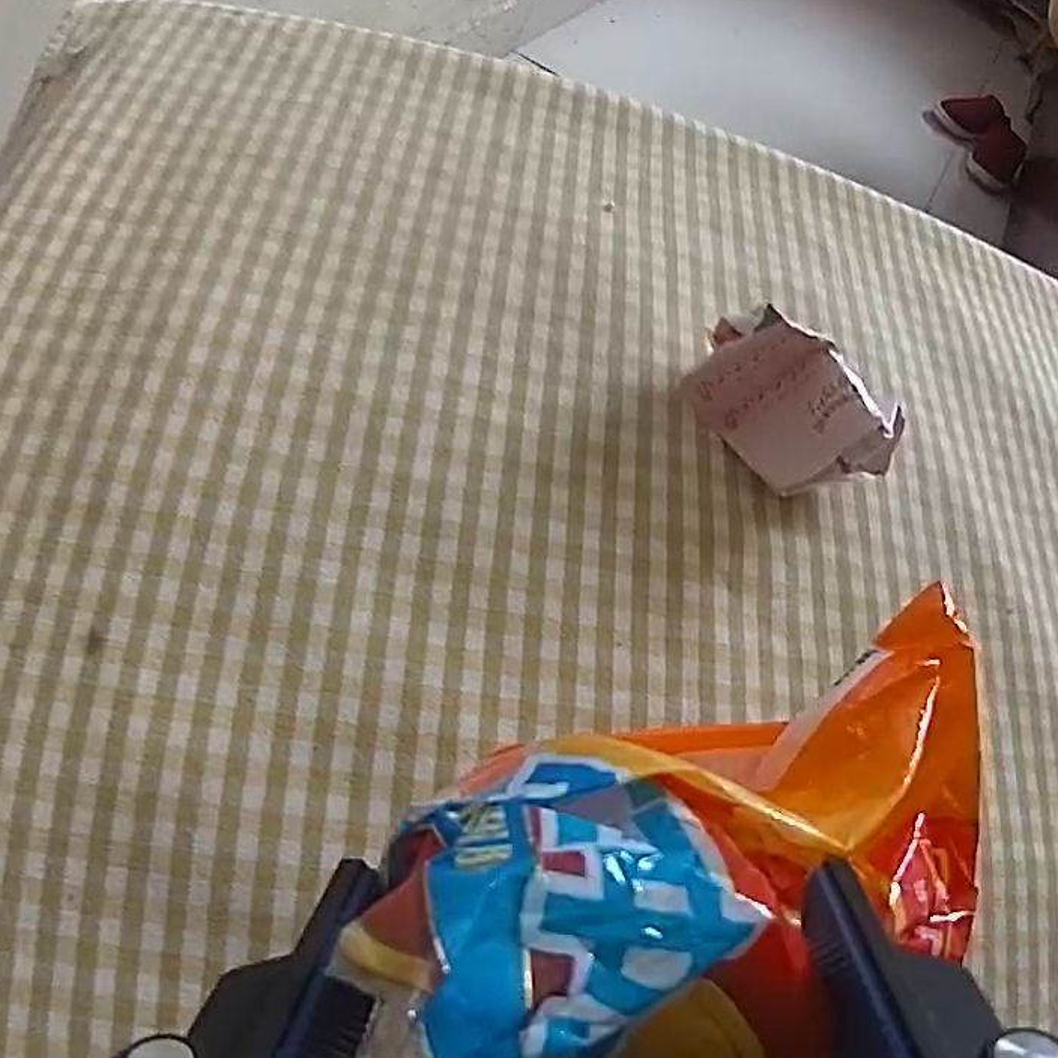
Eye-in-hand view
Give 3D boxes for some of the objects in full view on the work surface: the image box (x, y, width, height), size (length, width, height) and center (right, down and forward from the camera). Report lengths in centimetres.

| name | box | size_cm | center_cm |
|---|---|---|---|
| crumpled paper | [681, 305, 224, 191] | [6.7, 3.9, 3.8] | [8.3, -3.8, 28.7] |

